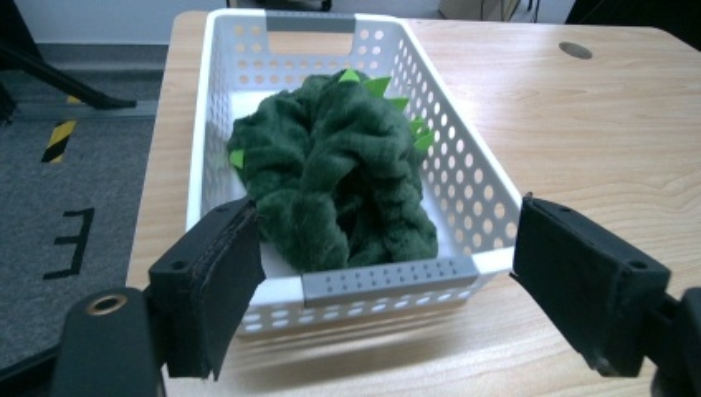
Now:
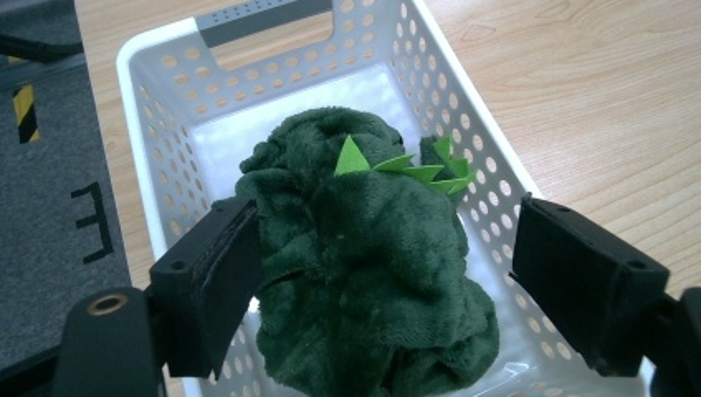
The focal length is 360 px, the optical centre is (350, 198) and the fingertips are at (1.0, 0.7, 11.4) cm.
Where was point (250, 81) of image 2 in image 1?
[285, 69]
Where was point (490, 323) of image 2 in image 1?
[430, 236]
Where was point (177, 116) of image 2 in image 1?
[227, 78]
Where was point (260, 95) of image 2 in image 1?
[288, 84]
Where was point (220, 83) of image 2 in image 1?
[264, 62]
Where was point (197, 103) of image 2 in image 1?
[243, 73]
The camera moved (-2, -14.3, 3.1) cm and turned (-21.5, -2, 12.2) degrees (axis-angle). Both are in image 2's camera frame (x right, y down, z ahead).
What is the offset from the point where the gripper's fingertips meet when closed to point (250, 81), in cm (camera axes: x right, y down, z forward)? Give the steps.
Match in image 1: (285, 69)
Lens distortion: small
Without the rotation = (285, 69) rotated by (21.5, 2, -12.2) degrees = (236, -92)
Parallax in y = -92 - 81 = -173 px
Pixels from centre = -92 - 198 = -290 px
Depth = (focal length × move down - pixels from centre × move ahead) / parallax = (360 × (-14.3) - (-290) × 3.1) / (-173) = (-5148 - (-899)) / (-173) = -4249 / (-173) = 24.6 cm
Right of the camera = (x - centre x) × depth / focal length = (250 - 350) × 24.6 / 360 = -6.8 cm
Down from the camera = (y - centre y) × depth / focal length = (81 - 198) × 24.6 / 360 = -8.0 cm
Offset = (right, down, depth) - fingertips = (-6.8, -8.0, 24.6) - (1.0, 0.7, 11.4) = (-7.8, -8.7, 13.2) cm
Would the fingertips close on that exact spot? no
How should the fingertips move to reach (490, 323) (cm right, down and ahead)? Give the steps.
Match in image 1: (430, 236)
Lens distortion: small
Without the rotation = (430, 236) rotated by (21.5, 2, -12.2) degrees = (439, 79)
Parallax in y = 79 - 323 = -244 px
Pixels from centre = 79 - 198 = -119 px
Depth = (focal length × move down - pixels from centre × move ahead) / parallax = (360 × (-14.3) - (-119) × 3.1) / (-244) = (-5148 - (-368.9)) / (-244) = -4779.1 / (-244) = 19.6 cm
Right of the camera = (x - centre x) × depth / focal length = (490 - 350) × 19.6 / 360 = 7.6 cm
Down from the camera = (y - centre y) × depth / focal length = (323 - 198) × 19.6 / 360 = 6.8 cm
Offset = (right, down, depth) - fingertips = (7.6, 6.8, 19.6) - (1.0, 0.7, 11.4) = (6.6, 6.1, 8.2) cm
Would the fingertips close on that exact spot? no
